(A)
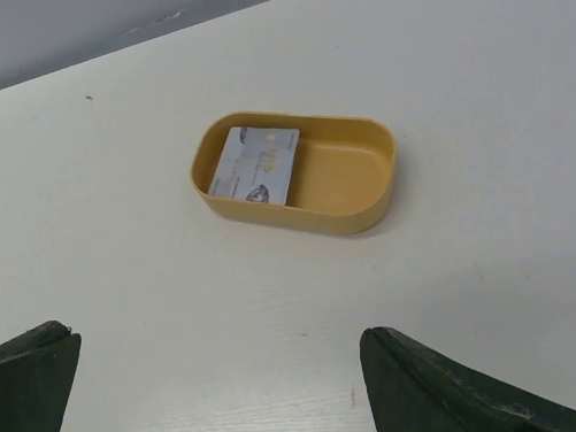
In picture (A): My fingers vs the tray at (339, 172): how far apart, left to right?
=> Right 11.1 centimeters
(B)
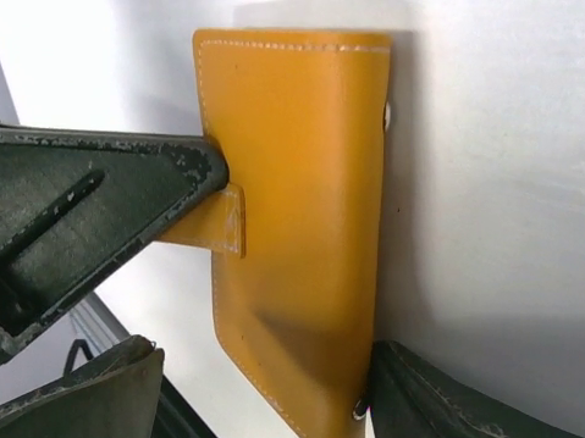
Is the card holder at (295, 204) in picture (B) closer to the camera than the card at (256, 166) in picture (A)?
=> Yes
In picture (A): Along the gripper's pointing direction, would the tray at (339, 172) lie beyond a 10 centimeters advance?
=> Yes
